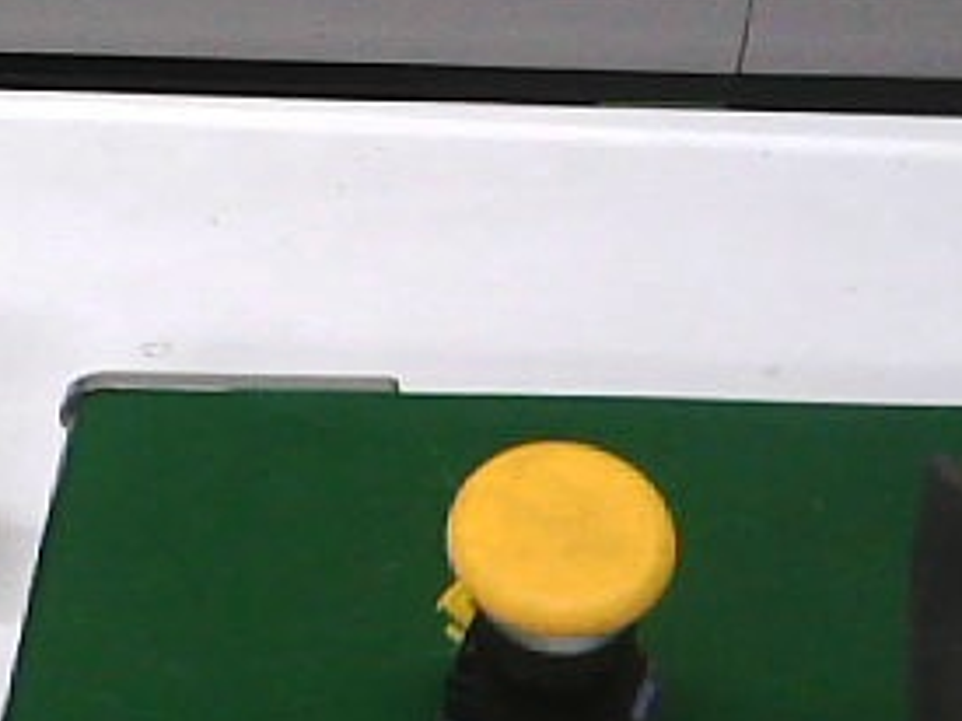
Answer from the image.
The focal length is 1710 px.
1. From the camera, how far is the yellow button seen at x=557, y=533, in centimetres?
Around 29.8 cm.
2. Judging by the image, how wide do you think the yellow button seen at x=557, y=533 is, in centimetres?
Around 3.9 cm.
